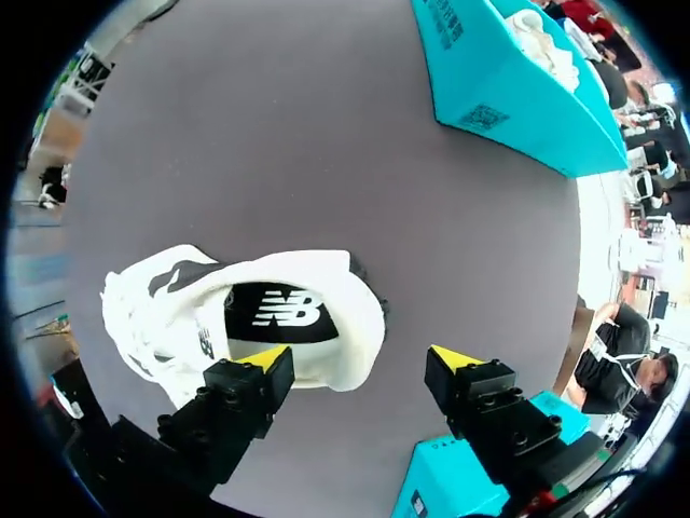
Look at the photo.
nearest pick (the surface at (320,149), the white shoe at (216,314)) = the white shoe at (216,314)
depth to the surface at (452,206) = 0.218m
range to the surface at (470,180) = 0.219m
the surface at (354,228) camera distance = 0.203m
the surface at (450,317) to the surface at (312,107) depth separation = 0.042m
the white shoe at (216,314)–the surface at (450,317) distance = 0.217m
